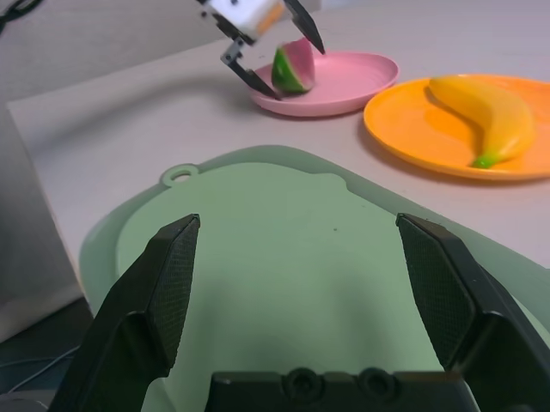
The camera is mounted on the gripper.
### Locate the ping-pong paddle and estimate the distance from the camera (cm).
not found

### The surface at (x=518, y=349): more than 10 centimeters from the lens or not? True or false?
false

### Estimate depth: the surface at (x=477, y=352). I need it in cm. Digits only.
8.1

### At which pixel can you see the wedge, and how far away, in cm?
(x=291, y=66), 40.3 centimeters

